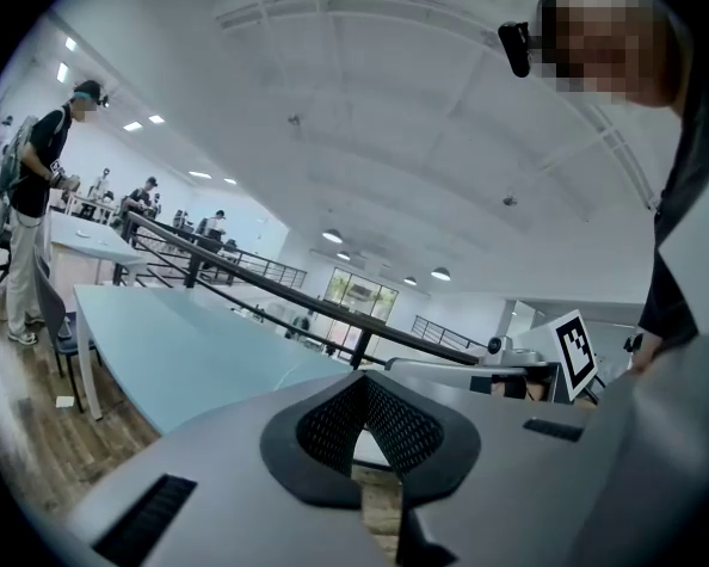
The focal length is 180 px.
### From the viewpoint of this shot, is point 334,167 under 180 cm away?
no

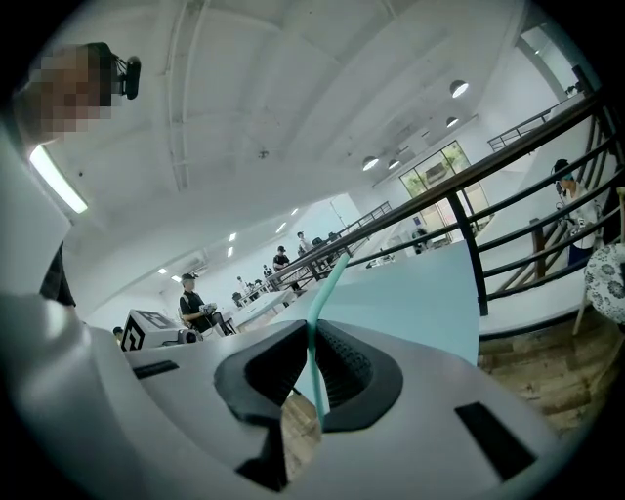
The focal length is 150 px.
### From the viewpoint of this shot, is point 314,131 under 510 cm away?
yes

